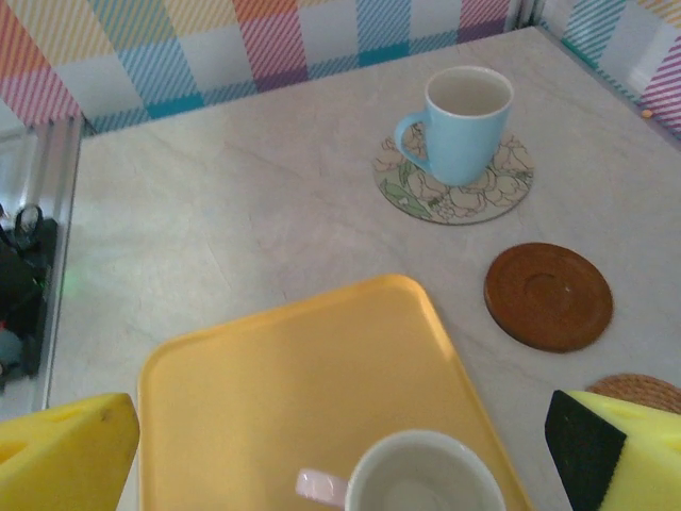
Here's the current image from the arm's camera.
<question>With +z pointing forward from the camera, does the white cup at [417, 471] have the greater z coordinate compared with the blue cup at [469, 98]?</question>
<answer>no</answer>
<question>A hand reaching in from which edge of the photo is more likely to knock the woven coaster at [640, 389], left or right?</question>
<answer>right</answer>
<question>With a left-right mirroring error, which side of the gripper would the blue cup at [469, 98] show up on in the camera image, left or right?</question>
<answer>left</answer>
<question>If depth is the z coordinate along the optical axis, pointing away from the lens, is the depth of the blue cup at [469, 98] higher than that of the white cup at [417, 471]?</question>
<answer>yes</answer>
